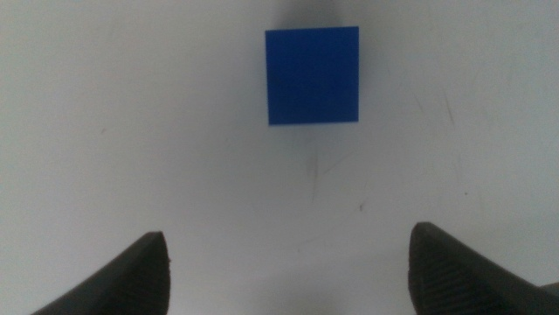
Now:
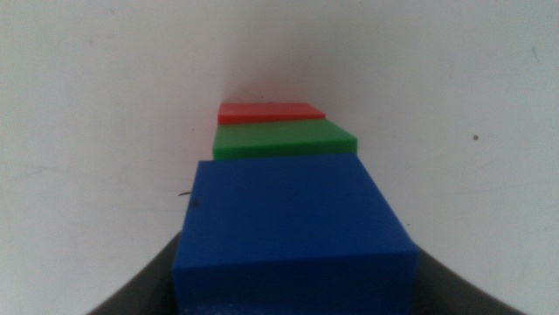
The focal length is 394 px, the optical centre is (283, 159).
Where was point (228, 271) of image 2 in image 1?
moved
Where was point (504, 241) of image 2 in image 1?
out of view
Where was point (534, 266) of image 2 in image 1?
out of view
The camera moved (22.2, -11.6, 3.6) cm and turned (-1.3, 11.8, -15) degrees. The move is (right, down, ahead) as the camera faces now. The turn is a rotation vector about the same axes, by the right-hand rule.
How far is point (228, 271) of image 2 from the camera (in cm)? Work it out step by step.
Same point in image 1: it moved, so can't triangulate
Depth by eye ~ 8.8 cm
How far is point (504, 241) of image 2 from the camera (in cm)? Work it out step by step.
Same point in image 1: out of view, so can't triangulate
Depth by eye ~ 26.1 cm
